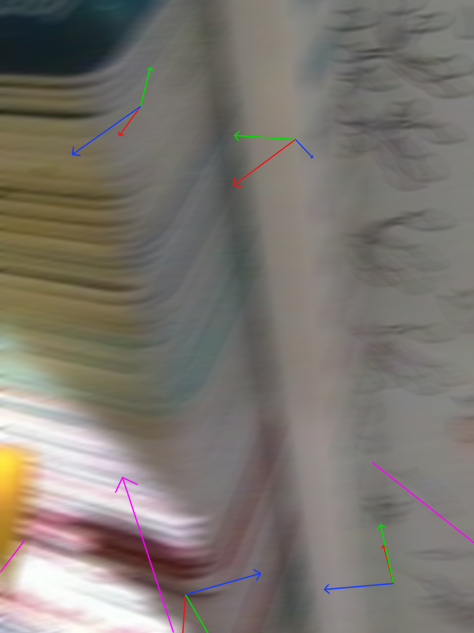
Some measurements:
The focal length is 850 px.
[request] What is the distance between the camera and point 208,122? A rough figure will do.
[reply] Around 8cm.
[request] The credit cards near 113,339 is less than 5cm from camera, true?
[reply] nope
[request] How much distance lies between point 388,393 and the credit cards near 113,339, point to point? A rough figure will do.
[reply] Just about 8cm.
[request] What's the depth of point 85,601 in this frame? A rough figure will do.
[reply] Around 12cm.
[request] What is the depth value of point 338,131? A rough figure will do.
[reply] Point 338,131 sits about 12cm away.
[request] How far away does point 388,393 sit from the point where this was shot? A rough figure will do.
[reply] 16cm from the camera.
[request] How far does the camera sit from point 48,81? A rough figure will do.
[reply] 6cm.
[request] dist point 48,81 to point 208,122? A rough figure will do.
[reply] It comes to 2cm.
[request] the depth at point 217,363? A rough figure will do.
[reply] Point 217,363 sits about 9cm away.
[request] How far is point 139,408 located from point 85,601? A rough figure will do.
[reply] Roughly 5cm in a straight line.
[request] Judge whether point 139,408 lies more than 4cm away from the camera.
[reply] yep
